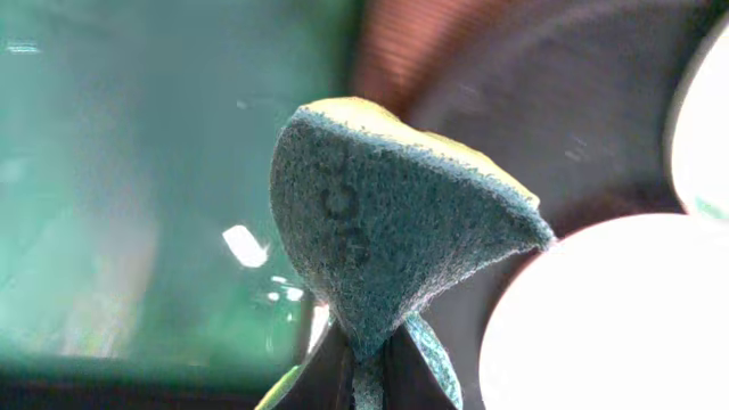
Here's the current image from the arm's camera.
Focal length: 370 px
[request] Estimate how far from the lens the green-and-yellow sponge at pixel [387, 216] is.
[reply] 8 cm
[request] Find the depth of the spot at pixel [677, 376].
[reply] 26 cm
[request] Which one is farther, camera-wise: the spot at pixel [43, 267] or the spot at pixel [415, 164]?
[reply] The spot at pixel [43, 267]
